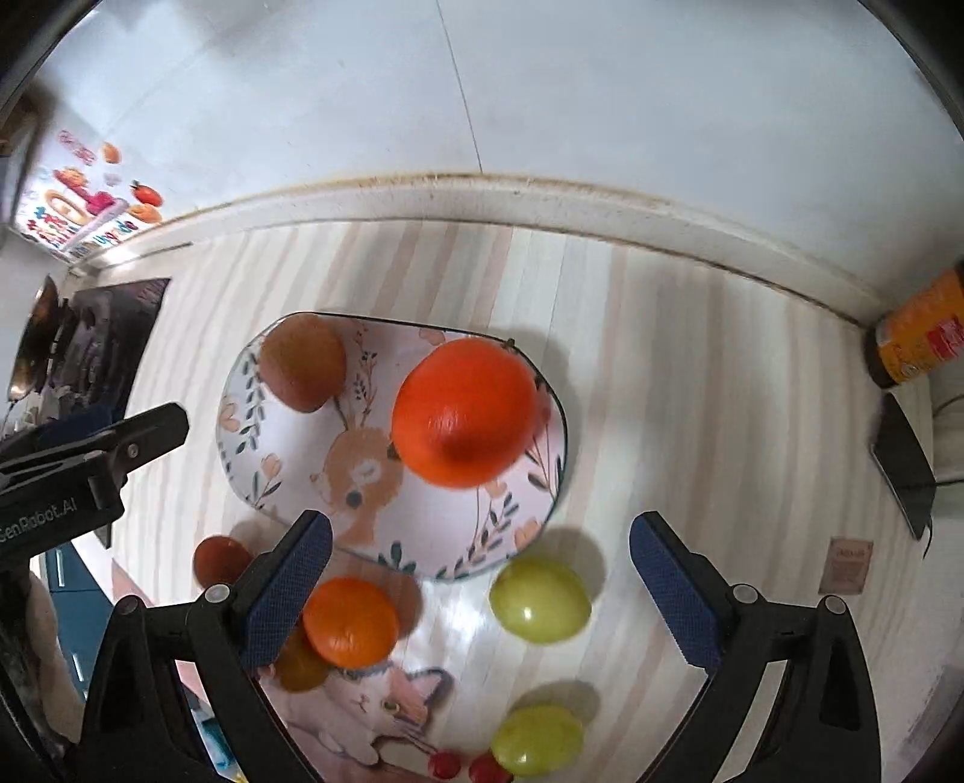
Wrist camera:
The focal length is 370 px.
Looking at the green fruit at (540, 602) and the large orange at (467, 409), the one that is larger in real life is the large orange.
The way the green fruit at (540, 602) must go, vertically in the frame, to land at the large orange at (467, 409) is up.
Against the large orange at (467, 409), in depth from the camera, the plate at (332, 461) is farther.
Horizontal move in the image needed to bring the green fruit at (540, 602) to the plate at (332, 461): left.
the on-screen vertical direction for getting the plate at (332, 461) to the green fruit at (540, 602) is down
